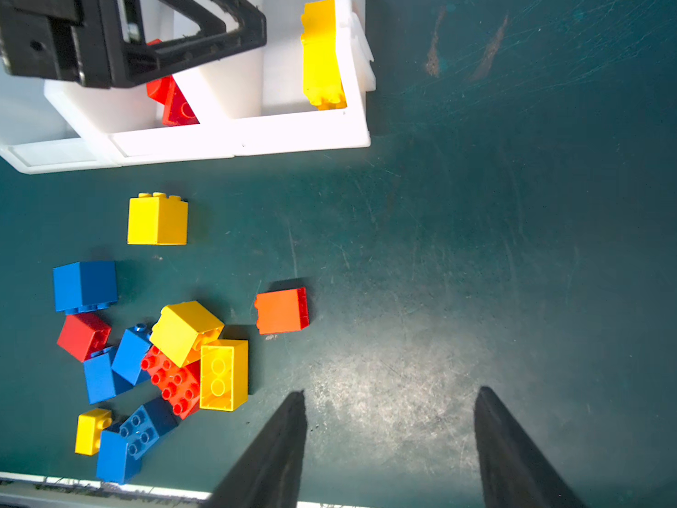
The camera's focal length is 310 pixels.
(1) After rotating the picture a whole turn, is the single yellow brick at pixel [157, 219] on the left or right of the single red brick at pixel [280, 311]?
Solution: left
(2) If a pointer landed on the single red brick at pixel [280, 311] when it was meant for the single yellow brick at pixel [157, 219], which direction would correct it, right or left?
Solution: left
